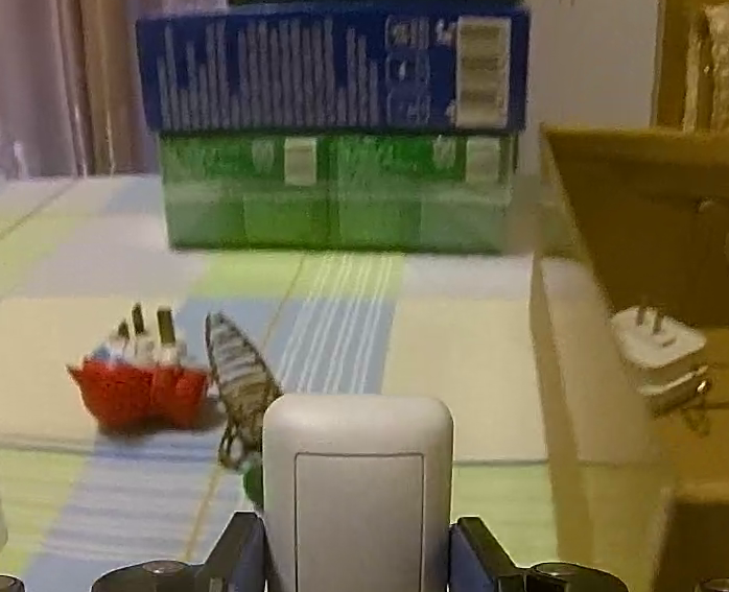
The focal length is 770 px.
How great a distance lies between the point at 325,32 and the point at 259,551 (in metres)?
0.456

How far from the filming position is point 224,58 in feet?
1.765

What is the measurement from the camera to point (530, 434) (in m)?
0.388

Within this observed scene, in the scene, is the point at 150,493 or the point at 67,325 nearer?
the point at 150,493

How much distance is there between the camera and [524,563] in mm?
306

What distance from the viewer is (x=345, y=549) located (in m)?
0.133

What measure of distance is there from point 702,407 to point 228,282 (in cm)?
33.1

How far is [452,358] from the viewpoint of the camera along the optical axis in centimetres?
45.7

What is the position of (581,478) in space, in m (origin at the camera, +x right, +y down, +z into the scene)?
(0.075, 0.063, 0.259)

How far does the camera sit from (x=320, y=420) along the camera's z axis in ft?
0.445

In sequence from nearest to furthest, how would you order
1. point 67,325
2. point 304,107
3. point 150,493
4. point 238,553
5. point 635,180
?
point 238,553
point 150,493
point 635,180
point 67,325
point 304,107

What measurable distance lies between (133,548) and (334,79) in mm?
352

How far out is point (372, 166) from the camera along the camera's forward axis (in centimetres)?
56.2

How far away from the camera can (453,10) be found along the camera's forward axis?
50.8 cm

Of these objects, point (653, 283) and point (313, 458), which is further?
point (653, 283)

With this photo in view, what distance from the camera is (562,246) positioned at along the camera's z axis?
1.016 feet

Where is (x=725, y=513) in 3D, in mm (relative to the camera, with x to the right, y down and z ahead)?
(75, 44, 145)

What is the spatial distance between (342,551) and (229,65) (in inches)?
18.39

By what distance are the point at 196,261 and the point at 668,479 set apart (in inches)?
19.16

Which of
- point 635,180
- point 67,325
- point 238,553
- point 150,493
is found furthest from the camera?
point 67,325

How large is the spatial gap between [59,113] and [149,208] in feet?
3.417

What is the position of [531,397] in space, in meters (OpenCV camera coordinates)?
(0.091, 0.055, 0.418)
